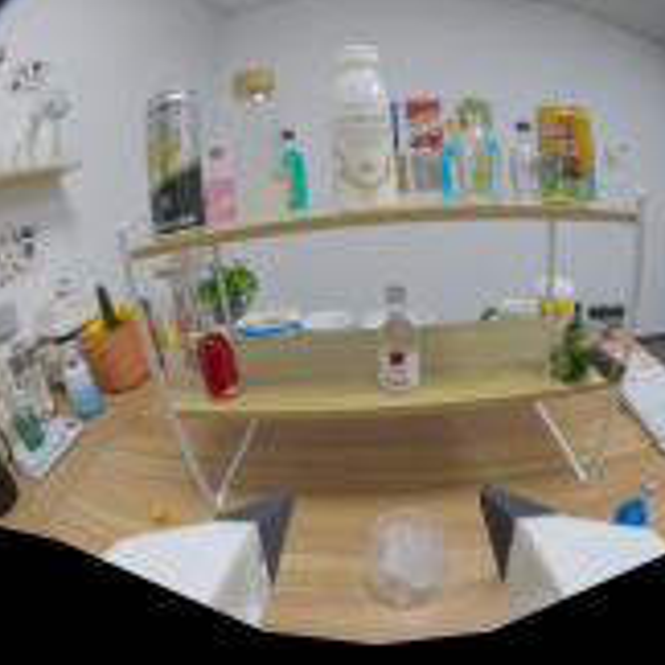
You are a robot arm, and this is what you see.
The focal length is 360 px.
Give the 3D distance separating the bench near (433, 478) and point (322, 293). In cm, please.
184.1 cm.

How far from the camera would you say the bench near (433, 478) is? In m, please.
0.422 m.

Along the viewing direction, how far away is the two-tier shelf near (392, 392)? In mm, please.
331 mm.

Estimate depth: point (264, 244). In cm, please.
213.7 cm.

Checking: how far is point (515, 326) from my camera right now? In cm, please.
44.2 cm.

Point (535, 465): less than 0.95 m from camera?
Yes.

